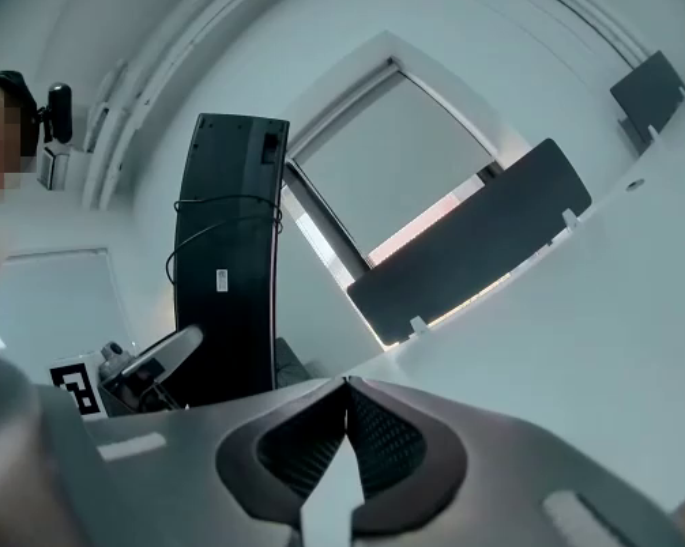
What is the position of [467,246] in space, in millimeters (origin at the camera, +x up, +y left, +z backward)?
(73, -336, -497)

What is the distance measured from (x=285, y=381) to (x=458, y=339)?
0.718 metres

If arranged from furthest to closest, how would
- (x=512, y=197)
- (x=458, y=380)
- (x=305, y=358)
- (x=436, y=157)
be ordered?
(x=305, y=358), (x=436, y=157), (x=512, y=197), (x=458, y=380)

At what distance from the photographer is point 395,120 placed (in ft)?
2.498

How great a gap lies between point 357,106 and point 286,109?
0.324 meters

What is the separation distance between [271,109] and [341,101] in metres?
0.319

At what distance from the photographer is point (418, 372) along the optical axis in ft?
1.323

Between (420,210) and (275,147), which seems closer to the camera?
(275,147)

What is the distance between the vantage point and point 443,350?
41.4 centimetres

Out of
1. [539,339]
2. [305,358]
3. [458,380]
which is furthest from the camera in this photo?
[305,358]

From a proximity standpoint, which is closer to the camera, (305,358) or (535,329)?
(535,329)

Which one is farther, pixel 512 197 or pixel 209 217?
pixel 512 197

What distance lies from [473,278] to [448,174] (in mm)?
470

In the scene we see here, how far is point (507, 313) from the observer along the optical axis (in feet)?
1.145

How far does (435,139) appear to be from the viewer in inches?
28.29

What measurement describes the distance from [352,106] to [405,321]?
0.966 m

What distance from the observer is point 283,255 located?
95.3 centimetres

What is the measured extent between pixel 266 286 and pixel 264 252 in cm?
4.2

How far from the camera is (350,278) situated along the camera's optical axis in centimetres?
95.8

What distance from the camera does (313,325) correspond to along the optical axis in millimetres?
936

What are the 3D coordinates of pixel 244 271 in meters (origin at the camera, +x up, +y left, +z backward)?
(0.003, 0.120, -0.242)

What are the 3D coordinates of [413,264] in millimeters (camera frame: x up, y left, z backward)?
(25, -198, -556)

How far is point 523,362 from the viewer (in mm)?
217
